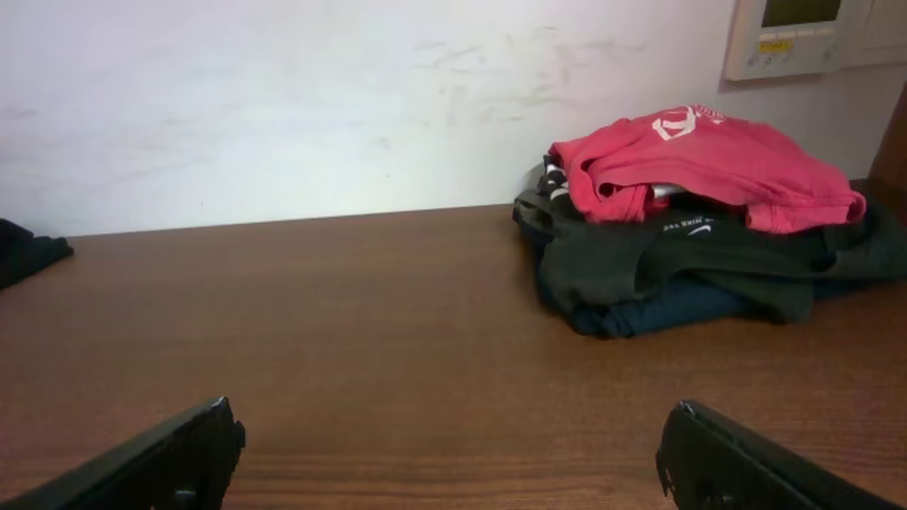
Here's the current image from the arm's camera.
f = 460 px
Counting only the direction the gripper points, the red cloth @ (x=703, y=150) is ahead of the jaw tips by 12.3 inches.
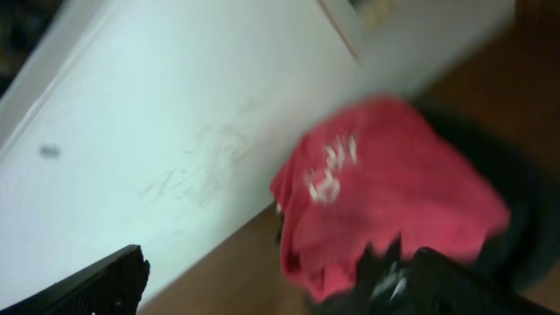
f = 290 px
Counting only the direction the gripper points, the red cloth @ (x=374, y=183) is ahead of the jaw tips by 7.1 inches.
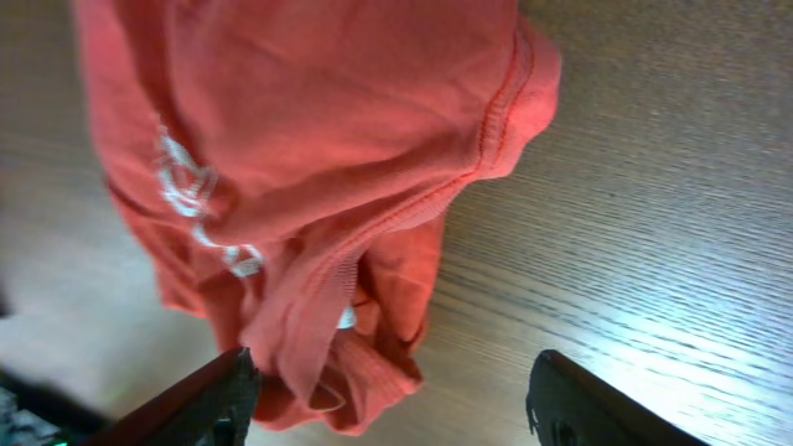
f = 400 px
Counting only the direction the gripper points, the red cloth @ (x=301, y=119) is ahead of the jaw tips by 3.5 inches.
